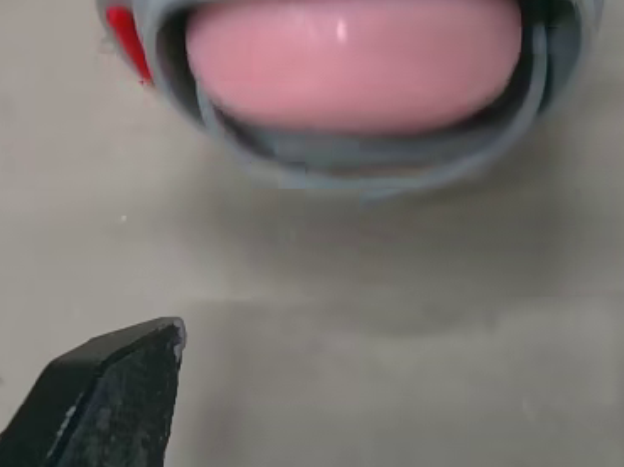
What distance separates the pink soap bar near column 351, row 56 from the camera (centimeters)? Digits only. 7.7
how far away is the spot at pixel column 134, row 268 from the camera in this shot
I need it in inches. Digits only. 4.8
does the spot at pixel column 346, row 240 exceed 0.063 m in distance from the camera Yes
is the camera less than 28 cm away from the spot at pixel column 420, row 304 Yes
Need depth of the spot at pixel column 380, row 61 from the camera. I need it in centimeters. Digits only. 7.7
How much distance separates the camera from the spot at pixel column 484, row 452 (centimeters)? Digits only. 10.6
